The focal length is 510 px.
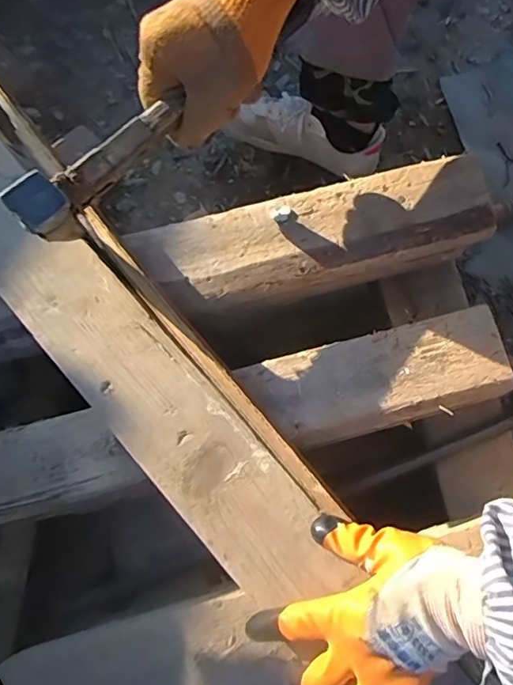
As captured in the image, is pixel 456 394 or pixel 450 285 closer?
pixel 456 394

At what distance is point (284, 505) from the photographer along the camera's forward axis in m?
0.421

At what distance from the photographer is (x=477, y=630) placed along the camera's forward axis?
30.4 cm

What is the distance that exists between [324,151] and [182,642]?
681 millimetres

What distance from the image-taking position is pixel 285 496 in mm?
423

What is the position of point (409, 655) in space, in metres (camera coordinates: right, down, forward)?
(0.111, 0.218, 0.344)

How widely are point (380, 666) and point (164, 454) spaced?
0.230 m

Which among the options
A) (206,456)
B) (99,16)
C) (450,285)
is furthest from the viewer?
(99,16)

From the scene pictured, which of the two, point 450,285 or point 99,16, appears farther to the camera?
point 99,16

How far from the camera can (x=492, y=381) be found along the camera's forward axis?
438mm

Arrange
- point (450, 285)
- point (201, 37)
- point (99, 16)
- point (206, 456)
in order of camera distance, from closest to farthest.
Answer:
point (201, 37)
point (206, 456)
point (450, 285)
point (99, 16)

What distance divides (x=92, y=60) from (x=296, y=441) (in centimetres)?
78.5

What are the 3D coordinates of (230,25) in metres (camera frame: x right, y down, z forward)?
(-0.011, -0.227, 0.378)

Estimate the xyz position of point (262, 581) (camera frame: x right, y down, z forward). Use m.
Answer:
(0.014, 0.186, 0.413)

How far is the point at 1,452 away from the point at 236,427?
218 millimetres

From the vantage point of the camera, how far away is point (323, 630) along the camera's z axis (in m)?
0.368

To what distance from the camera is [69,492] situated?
0.502 meters

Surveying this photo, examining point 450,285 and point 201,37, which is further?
point 450,285

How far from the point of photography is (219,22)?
0.377 metres

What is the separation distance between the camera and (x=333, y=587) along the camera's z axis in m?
0.401

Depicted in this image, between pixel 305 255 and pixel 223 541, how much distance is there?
0.862 ft

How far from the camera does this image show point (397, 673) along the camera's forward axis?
354 millimetres

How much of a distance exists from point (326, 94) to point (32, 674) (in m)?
0.677
